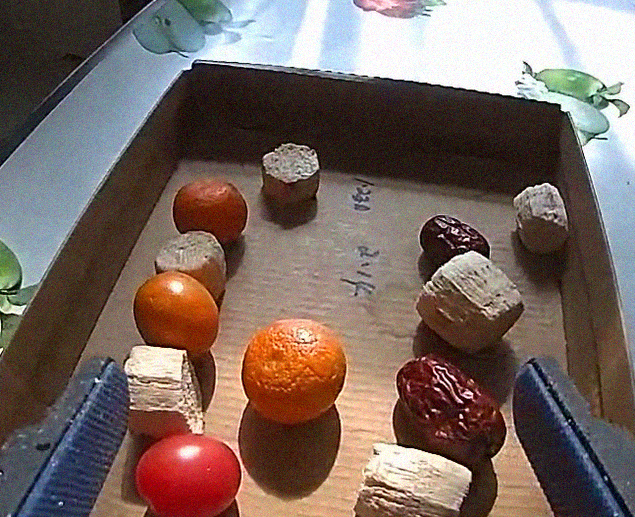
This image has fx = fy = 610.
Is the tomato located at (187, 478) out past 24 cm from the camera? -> No.
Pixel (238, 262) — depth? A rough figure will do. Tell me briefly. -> Somewhere near 26 cm.
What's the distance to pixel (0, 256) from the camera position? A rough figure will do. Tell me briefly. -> About 25 cm.
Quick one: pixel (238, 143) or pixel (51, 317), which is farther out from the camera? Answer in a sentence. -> Pixel (238, 143) is the more distant one.
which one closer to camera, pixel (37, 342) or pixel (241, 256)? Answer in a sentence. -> Pixel (37, 342) is in front.
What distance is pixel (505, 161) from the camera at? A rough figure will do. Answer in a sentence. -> The depth is 30 cm.
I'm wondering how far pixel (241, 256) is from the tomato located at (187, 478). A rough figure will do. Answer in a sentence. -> It's about 11 cm.
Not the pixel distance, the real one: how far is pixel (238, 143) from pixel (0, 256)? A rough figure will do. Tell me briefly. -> Close to 14 cm.
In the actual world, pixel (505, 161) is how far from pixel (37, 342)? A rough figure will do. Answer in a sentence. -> I get 24 cm.
